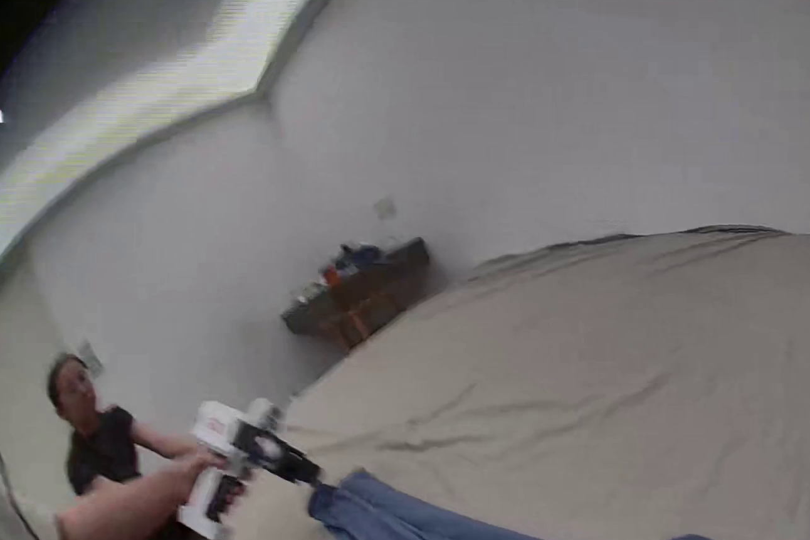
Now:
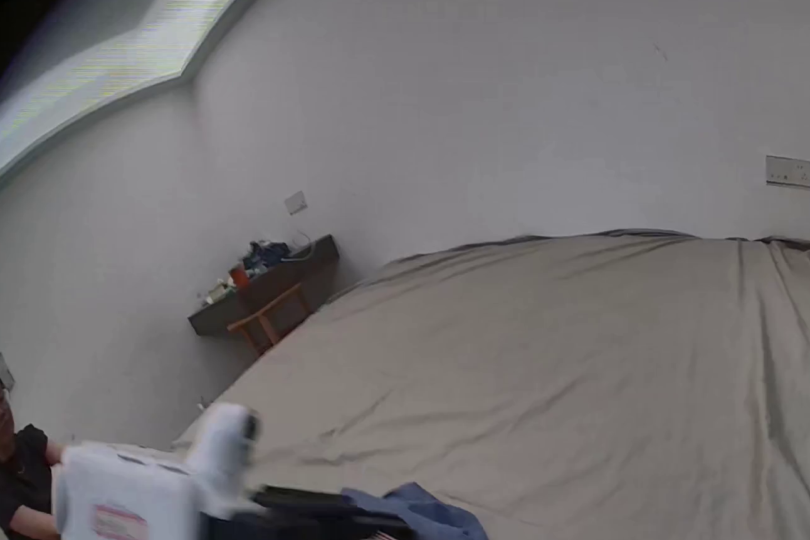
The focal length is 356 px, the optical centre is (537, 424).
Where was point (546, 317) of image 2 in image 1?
[638, 312]
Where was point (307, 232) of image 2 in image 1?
[397, 235]
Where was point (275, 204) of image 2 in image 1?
[363, 209]
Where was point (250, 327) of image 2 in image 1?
[343, 325]
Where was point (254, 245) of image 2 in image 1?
[345, 248]
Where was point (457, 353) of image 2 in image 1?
[548, 346]
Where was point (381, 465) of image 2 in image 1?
[466, 452]
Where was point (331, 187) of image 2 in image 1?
[418, 192]
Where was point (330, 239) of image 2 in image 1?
[419, 242]
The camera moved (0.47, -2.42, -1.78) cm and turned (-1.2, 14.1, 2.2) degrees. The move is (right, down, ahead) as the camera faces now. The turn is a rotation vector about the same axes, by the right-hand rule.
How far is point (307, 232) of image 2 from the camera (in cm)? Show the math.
Match in image 1: (397, 235)
Lens distortion: too large to triangulate
Depth ~ 147.4 cm
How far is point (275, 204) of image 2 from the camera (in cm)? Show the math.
Match in image 1: (363, 209)
Lens distortion: too large to triangulate
Depth ~ 137.2 cm
